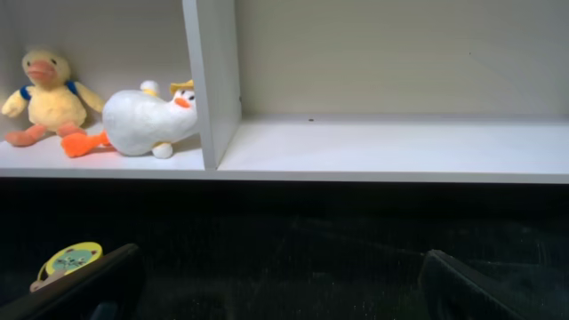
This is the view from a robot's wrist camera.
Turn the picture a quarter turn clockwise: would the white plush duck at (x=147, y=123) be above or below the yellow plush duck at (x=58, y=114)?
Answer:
below
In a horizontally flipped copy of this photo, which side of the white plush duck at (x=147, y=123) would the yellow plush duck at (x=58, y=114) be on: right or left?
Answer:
right
